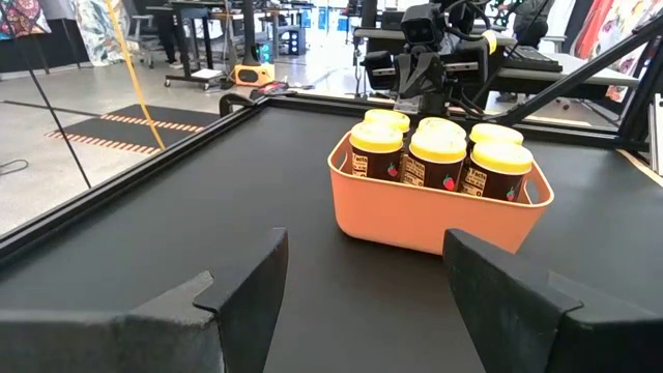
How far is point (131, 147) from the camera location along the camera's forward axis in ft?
8.333

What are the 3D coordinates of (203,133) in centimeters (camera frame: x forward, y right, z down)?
(55.3, -21.6, -9.4)

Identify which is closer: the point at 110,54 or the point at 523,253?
the point at 523,253

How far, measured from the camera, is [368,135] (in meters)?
0.307

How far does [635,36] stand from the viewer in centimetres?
55.0

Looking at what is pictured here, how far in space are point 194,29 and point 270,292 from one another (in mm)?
4871

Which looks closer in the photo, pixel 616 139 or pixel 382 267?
pixel 382 267

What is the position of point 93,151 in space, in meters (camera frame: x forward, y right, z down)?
(2.455, -1.776, -0.283)

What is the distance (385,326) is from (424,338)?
29 mm

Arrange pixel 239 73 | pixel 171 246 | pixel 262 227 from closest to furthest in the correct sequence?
1. pixel 171 246
2. pixel 262 227
3. pixel 239 73

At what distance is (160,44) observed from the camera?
15.742 ft

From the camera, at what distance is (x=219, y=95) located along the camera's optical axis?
153.42 inches

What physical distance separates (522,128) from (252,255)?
70.2cm

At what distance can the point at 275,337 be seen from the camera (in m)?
0.245

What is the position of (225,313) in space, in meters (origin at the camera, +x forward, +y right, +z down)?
(0.061, -0.020, 0.023)

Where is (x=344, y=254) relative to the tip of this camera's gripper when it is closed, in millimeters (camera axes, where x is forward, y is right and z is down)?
(219, 0, 44)

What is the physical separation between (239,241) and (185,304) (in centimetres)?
28.8

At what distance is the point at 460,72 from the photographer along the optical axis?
0.498 meters

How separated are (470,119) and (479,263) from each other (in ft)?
2.150

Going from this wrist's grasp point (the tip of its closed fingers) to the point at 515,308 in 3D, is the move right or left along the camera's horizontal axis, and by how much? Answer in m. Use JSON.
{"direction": "right", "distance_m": 0.028}

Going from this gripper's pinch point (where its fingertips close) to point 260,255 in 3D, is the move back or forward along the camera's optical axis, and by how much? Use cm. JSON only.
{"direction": "back", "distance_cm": 2.6}

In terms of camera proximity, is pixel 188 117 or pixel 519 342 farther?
pixel 188 117

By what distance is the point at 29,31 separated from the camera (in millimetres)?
3969

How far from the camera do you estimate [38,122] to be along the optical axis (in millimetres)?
2883

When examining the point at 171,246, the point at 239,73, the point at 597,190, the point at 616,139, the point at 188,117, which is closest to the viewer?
the point at 171,246

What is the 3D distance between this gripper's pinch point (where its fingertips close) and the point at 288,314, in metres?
0.178

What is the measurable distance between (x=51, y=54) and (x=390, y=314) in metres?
5.838
